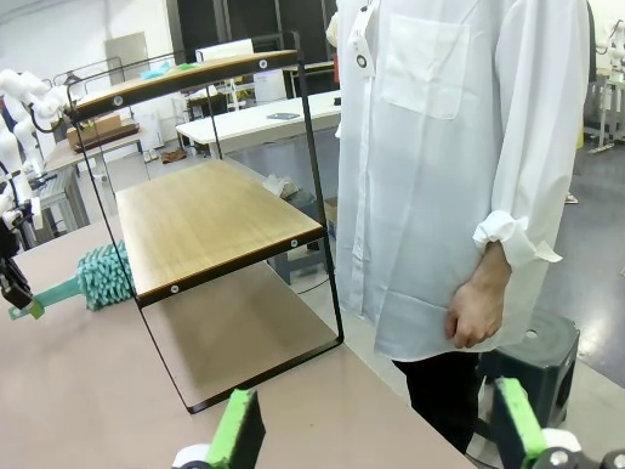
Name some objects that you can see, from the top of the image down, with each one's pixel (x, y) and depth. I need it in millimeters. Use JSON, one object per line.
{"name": "white table", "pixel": [246, 128], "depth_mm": 1793}
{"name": "cardboard box", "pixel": [94, 129], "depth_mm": 2134}
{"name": "white table", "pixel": [62, 154], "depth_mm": 2020}
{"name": "dark plastic stool", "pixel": [304, 201], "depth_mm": 2304}
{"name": "dark plastic stool", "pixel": [544, 362], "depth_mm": 1048}

